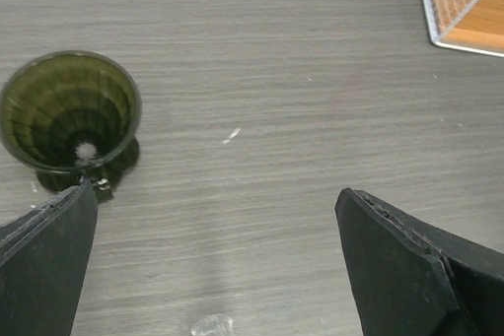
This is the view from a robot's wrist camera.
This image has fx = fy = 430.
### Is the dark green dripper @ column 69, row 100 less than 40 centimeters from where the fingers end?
Yep.

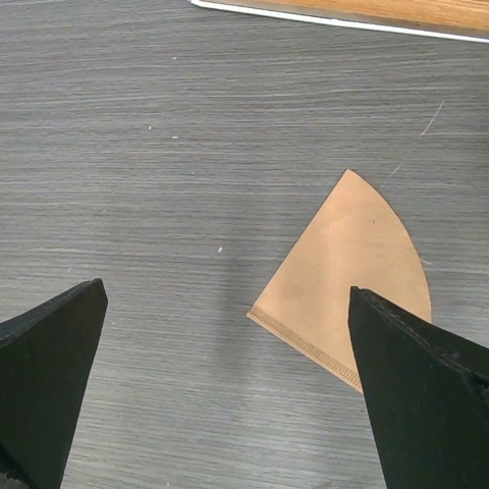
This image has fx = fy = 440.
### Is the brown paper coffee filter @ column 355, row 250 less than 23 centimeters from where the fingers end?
Yep.

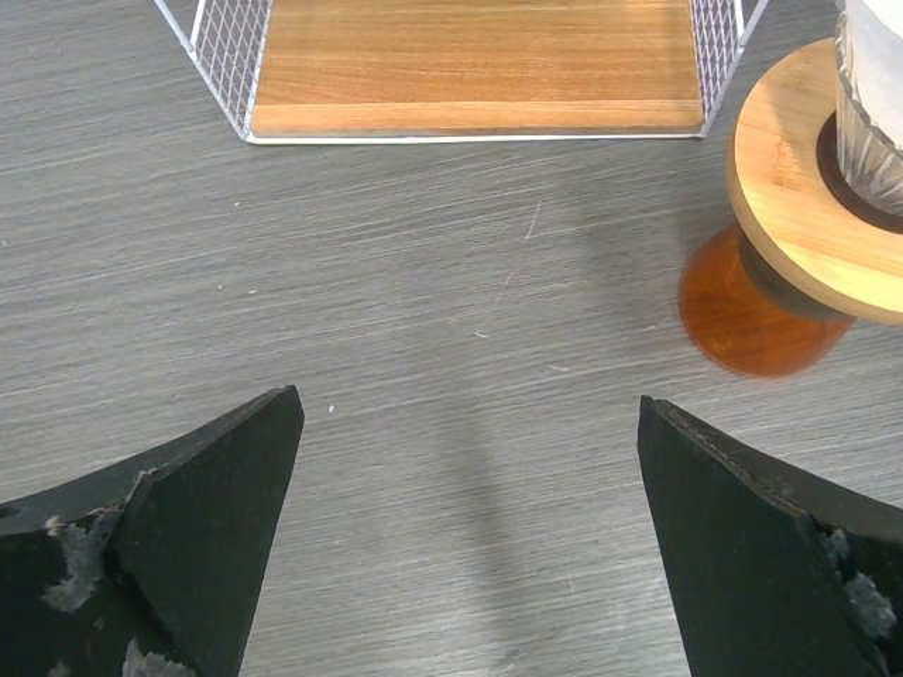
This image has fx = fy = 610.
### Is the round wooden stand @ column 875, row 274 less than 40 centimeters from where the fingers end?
Yep.

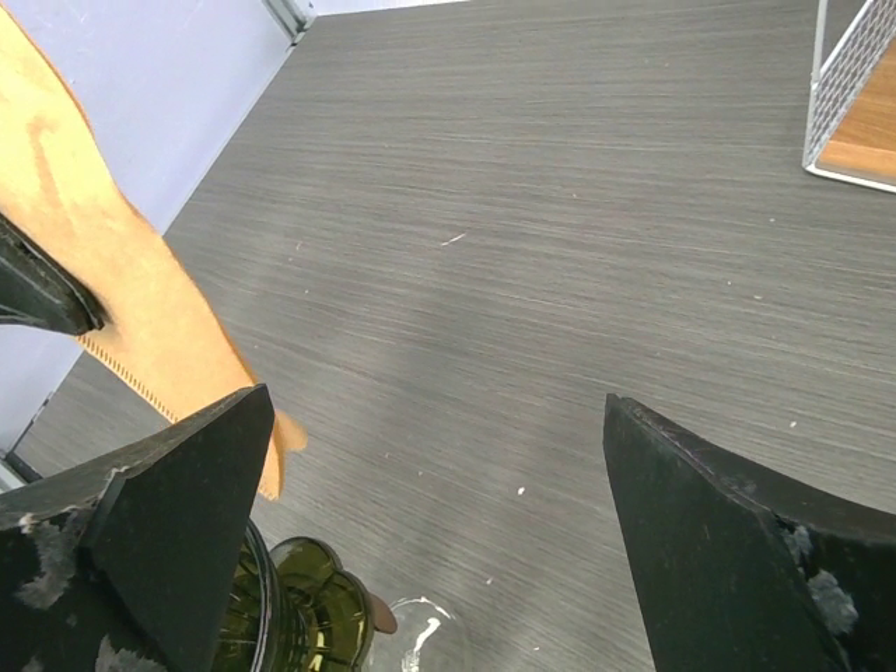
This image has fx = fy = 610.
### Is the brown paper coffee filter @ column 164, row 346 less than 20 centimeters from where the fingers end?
Yep.

